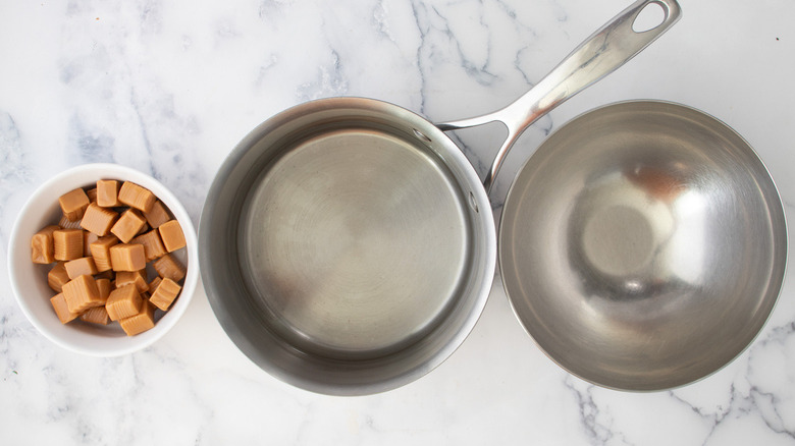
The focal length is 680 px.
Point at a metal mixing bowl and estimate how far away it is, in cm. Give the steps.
Location: (643, 244)
Endpoints: (586, 379), (700, 112)
Apparent size = √((700 - 586)² + (379 - 112)²) = 290 px
Physical size ≈ 20.2 cm
Depth = focal length · physical size / apparent size = 680 · 20.2 / 290 = 47.4 cm
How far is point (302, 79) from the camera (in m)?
0.487
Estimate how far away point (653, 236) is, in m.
0.482
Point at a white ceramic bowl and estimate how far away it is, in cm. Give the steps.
Location: (37, 274)
Endpoints: (59, 174), (120, 353)
Apparent size = √((120 - 59)² + (353 - 174)²) = 189 px
Physical size ≈ 12.4 cm
Depth = focal length · physical size / apparent size = 680 · 12.4 / 189 = 44.6 cm
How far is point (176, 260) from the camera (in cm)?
47.3
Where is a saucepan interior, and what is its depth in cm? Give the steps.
Location: (347, 246)
Endpoints: (275, 116), (418, 375)
Apparent size = √((418 - 275)² + (375 - 116)²) = 296 px
Physical size ≈ 20.7 cm
Depth = focal length · physical size / apparent size = 680 · 20.7 / 296 = 47.6 cm
